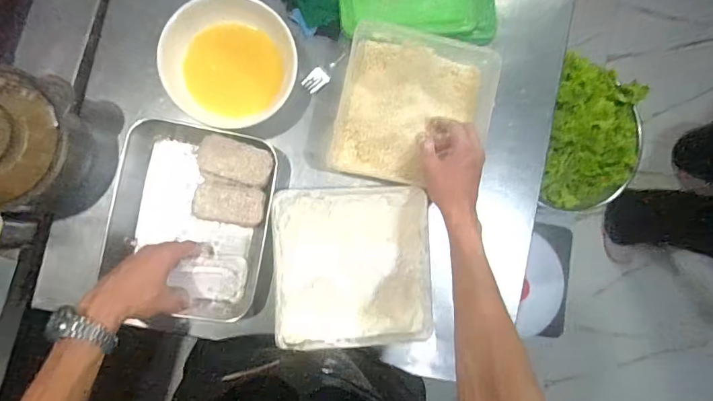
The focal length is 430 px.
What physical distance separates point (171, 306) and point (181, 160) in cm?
20.9

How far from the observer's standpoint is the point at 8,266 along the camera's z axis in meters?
0.594

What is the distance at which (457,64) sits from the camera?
658 millimetres

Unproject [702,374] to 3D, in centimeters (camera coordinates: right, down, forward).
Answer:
(107.5, 54.0, 132.7)

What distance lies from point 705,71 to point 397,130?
123.8 cm

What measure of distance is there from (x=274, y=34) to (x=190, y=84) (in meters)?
0.134

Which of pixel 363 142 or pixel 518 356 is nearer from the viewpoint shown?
pixel 518 356

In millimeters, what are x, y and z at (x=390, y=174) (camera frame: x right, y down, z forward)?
(49, -37, 618)

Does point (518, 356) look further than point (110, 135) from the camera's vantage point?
No

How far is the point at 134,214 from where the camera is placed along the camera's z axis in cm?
60.2

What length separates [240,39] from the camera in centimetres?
58.3

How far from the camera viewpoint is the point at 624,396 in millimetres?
1603

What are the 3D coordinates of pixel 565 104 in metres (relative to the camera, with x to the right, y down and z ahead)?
(0.409, -0.188, 0.837)

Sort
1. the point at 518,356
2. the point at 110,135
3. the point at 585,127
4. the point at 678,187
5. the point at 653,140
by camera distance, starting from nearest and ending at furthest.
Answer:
the point at 518,356, the point at 110,135, the point at 585,127, the point at 678,187, the point at 653,140

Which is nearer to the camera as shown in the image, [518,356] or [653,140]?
[518,356]

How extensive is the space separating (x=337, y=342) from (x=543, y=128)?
0.450m

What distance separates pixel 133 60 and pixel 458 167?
504mm

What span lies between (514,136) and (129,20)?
61.4cm

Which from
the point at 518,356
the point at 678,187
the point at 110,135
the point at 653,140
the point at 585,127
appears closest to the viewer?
the point at 518,356

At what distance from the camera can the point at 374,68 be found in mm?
640

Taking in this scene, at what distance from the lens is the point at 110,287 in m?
0.457

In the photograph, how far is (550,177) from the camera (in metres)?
0.871

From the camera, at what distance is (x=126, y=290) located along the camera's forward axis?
467 mm
